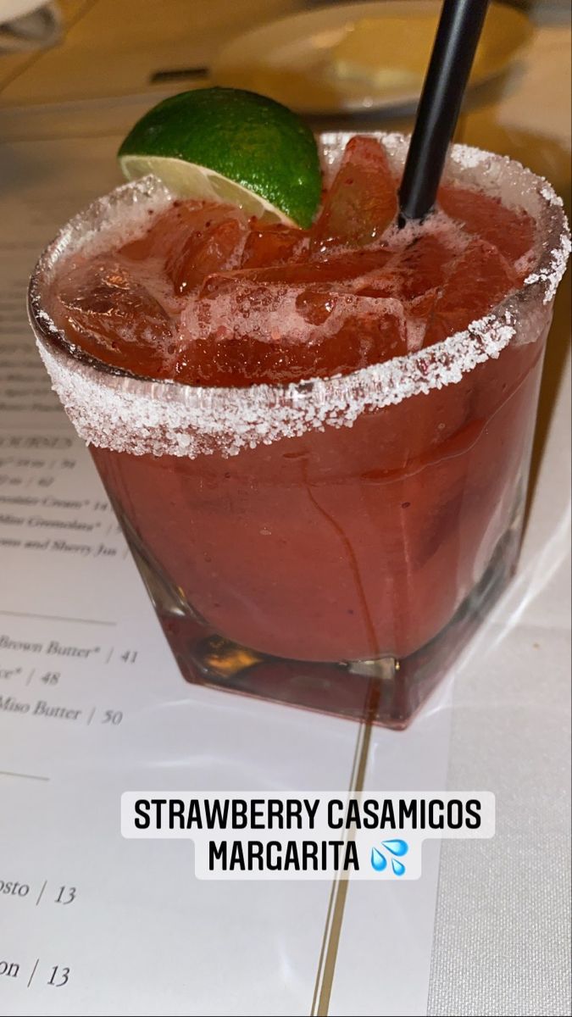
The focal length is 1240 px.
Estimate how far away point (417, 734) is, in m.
0.24
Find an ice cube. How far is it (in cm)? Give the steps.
Position in the image: (115, 317)
Edge pixels: (67, 275), (169, 365)
Apparent span = sqrt((169 - 67)^2 + (365 - 275)^2) = 136 px
Actual span ≈ 2.4 cm
Depth = focal length * actual span / apparent span = 1240 * 2.4 / 136 = 21.9 cm
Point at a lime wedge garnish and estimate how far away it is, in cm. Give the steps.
Position in the image: (228, 153)
Edge pixels: (135, 127), (319, 178)
Apparent span = sqrt((319 - 135)^2 + (178 - 127)^2) = 191 px
Actual span ≈ 3.6 cm
Depth = focal length * actual span / apparent span = 1240 * 3.6 / 191 = 23.4 cm
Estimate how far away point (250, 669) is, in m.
0.25
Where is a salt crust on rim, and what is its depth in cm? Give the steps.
Position in the image: (269, 405)
Edge pixels: (58, 392), (563, 270)
Apparent span = sqrt((563 - 58)^2 + (392 - 270)^2) = 520 px
Actual span ≈ 8.3 cm
Depth = focal length * actual span / apparent span = 1240 * 8.3 / 520 = 19.8 cm
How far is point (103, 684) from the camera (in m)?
0.26
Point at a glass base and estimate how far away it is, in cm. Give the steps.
Position in the image: (328, 681)
Edge pixels: (175, 657), (462, 647)
Apparent span = sqrt((462 - 175)^2 + (657 - 647)^2) = 287 px
Actual span ≈ 5.8 cm
Depth = focal length * actual span / apparent span = 1240 * 5.8 / 287 = 25.1 cm
